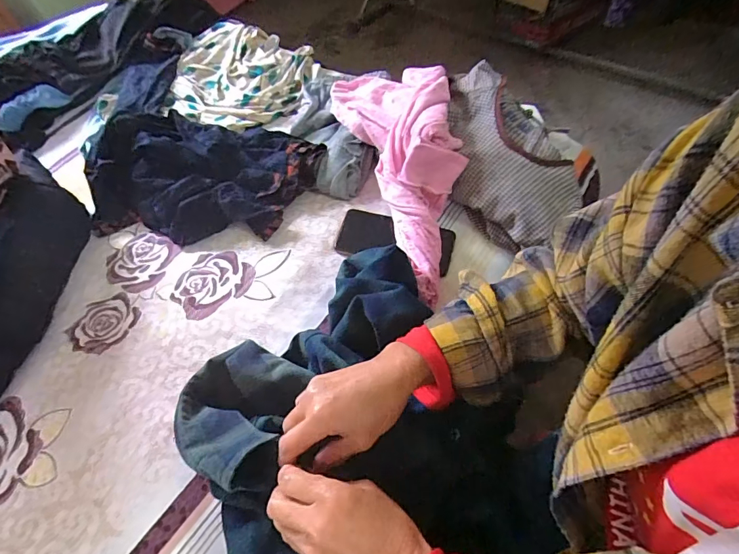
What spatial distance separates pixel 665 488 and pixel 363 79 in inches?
30.71

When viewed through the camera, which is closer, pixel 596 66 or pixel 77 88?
pixel 77 88

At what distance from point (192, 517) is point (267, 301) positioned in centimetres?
26.5

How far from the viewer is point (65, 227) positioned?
677 millimetres

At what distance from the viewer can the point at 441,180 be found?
625 millimetres

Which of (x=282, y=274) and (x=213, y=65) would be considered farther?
(x=213, y=65)

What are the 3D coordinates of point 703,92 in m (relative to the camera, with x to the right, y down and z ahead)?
(1.298, -0.718, 1.659)

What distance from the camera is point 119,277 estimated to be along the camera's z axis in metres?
0.658

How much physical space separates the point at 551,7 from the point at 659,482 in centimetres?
199.0

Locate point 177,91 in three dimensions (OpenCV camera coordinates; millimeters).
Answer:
(-398, -384, 884)

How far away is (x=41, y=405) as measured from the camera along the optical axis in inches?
21.80

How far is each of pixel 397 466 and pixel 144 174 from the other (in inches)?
24.10

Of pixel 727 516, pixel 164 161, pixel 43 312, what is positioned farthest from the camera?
pixel 164 161

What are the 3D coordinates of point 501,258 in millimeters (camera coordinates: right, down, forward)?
(193, -26, 624)

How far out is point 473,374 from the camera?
1.231ft

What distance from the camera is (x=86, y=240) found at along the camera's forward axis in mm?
714

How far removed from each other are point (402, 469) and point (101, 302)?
1.632 ft

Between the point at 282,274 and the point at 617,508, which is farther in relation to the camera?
the point at 282,274

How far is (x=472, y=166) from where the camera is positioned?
60.9 cm

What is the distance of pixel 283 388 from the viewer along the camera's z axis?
44.2 cm

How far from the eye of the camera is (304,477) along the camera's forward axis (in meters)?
0.327

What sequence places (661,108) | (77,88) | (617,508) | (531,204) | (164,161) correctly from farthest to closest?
1. (661,108)
2. (77,88)
3. (164,161)
4. (531,204)
5. (617,508)
